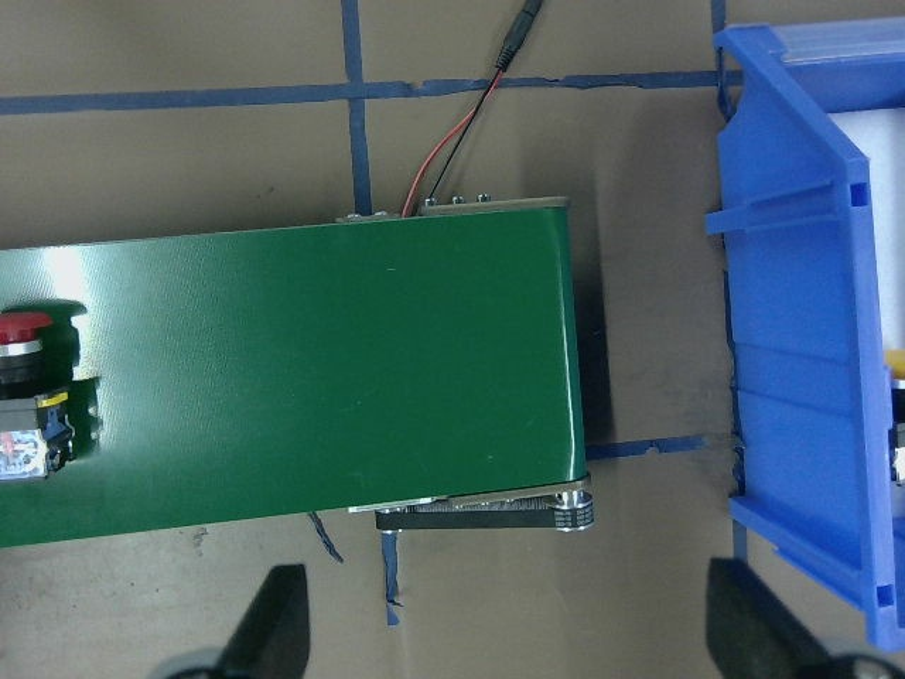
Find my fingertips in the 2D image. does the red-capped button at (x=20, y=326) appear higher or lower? higher
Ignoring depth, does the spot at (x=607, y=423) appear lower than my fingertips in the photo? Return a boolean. false
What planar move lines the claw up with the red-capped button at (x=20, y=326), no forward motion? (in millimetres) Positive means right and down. [-221, -47]
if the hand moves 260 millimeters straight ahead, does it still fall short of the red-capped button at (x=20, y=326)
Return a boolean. false
